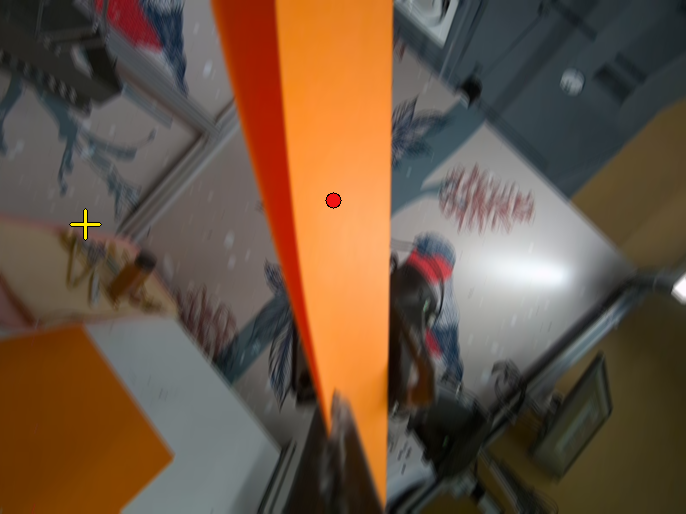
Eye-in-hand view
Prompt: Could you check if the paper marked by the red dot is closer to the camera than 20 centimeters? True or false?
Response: true

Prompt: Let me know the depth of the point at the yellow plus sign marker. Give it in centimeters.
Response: Estimated at 72.7 centimeters.

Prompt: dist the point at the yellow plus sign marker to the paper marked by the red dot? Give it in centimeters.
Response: roughly 94.1 centimeters

